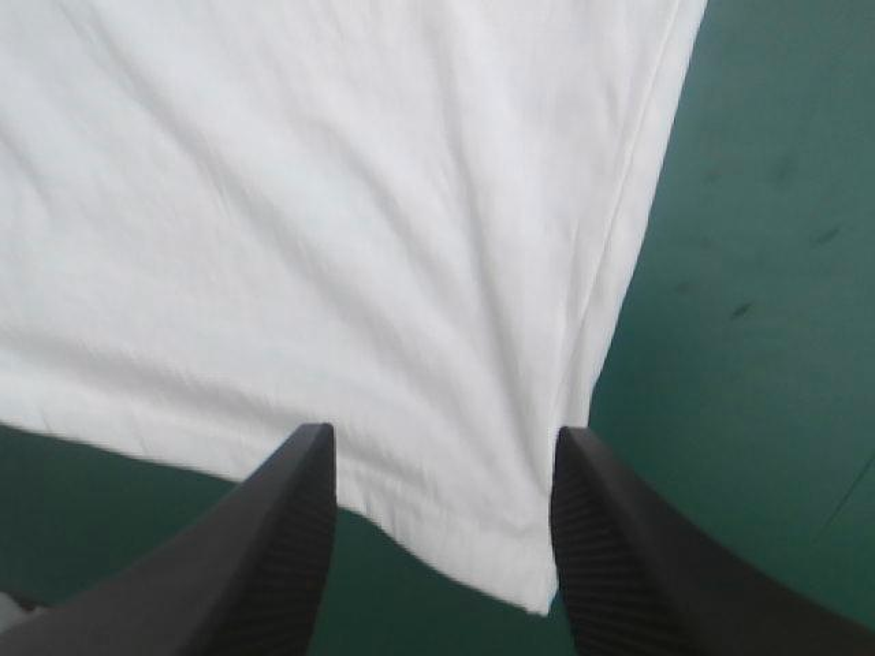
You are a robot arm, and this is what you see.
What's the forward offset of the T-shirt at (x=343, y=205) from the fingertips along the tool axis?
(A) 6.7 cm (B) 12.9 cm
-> (B)
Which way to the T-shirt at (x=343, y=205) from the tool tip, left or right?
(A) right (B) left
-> (B)
